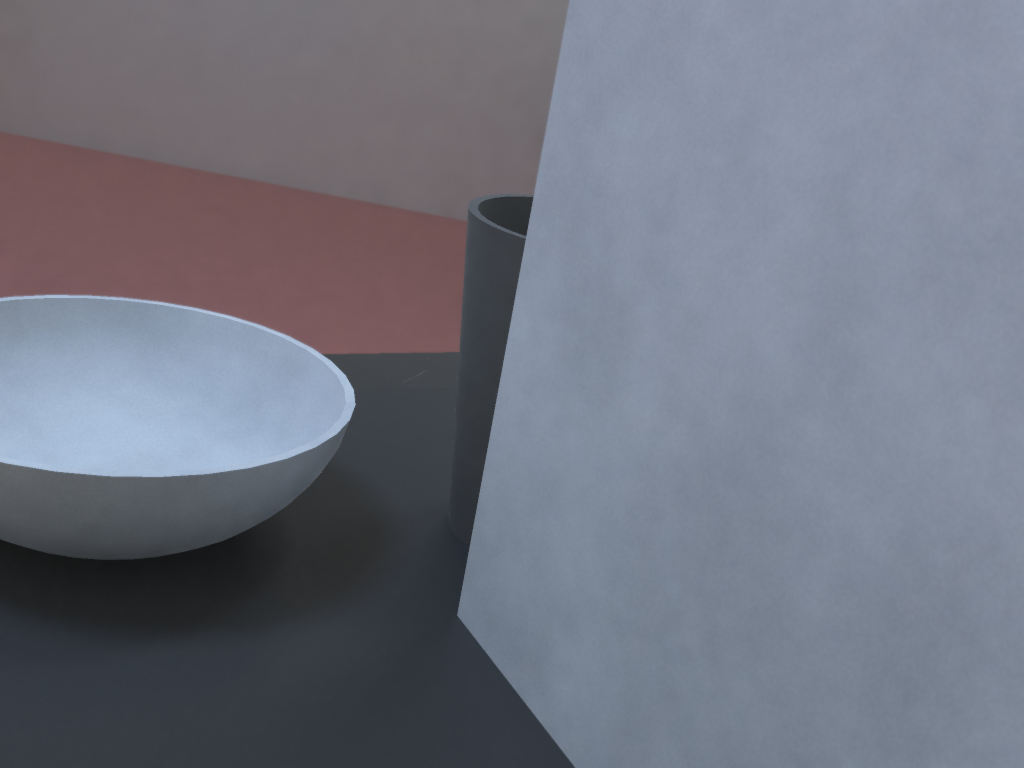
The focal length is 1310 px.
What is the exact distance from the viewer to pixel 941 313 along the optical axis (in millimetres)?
223

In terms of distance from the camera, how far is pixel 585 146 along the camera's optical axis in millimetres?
324

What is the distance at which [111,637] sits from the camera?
349 millimetres

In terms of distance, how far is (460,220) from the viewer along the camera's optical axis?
3797 millimetres

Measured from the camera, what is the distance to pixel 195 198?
350.2cm

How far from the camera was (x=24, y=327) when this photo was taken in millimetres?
448

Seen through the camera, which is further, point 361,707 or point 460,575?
point 460,575

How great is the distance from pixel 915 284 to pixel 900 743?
0.081m

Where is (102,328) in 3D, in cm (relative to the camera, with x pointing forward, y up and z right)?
(46.2, 2.0, -14.4)

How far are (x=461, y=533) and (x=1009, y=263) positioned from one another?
255mm

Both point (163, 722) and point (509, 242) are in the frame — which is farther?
point (509, 242)

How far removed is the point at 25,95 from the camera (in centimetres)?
379.4

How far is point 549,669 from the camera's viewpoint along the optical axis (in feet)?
1.123

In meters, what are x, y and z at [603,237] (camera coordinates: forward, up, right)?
(0.317, 0.035, 0.022)

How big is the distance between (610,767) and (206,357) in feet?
0.736

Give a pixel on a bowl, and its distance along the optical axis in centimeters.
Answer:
(154,419), 45.8 centimeters

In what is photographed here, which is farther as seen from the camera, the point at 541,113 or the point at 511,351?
the point at 541,113

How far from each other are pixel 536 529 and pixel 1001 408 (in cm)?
15.8
